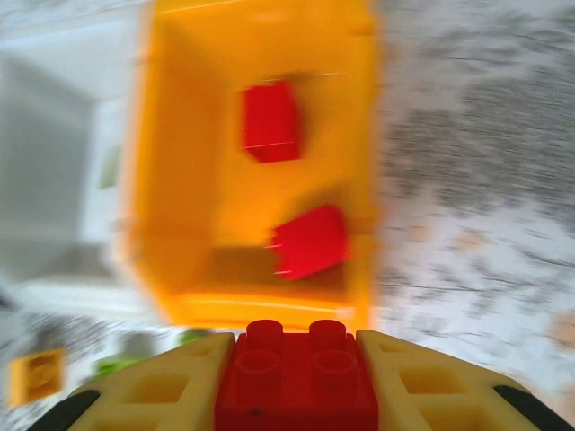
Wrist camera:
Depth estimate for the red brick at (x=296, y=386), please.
roughly 7.2 cm

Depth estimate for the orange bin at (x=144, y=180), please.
roughly 17.5 cm

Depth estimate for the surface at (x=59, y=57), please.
roughly 22.7 cm

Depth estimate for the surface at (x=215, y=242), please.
roughly 23.9 cm

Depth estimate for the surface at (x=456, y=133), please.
roughly 21.2 cm

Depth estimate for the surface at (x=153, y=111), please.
roughly 18.1 cm

